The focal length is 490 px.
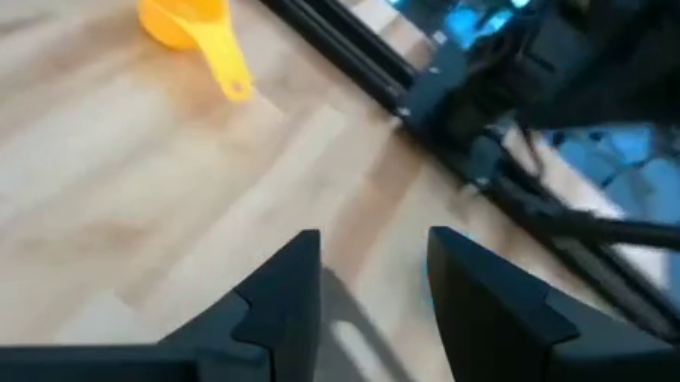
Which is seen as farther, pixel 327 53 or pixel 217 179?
pixel 327 53

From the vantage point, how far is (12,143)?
11.65 inches

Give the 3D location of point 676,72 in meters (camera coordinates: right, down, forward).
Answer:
(0.161, -0.057, 0.232)

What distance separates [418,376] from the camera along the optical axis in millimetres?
372

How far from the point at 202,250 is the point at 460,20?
240.1 cm

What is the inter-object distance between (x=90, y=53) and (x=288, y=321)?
1.212 ft

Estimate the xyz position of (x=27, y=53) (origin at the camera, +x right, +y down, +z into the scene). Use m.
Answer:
(-0.223, -0.098, 0.333)

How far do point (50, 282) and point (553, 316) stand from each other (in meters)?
0.281

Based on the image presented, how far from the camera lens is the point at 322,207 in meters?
0.409

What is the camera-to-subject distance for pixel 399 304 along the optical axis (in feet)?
1.308

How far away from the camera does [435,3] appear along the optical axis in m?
2.385

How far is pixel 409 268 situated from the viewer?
42.6cm

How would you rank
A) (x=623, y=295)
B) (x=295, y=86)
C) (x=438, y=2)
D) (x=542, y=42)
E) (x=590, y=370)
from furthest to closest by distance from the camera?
(x=438, y=2), (x=623, y=295), (x=295, y=86), (x=542, y=42), (x=590, y=370)

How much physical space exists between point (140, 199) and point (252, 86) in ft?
0.536

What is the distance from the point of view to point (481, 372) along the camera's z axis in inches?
3.17

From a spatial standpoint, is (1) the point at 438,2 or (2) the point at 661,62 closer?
(2) the point at 661,62

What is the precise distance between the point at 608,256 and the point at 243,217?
439 mm

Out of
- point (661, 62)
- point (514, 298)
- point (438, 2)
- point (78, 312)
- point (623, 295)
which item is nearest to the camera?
point (514, 298)

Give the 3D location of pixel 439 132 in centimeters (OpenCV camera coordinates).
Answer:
(10.3, -6.1, 50.6)

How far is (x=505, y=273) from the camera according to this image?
0.082m

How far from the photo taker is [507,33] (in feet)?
1.466

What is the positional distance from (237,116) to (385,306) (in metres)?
0.200

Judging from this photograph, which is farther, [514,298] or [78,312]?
[78,312]
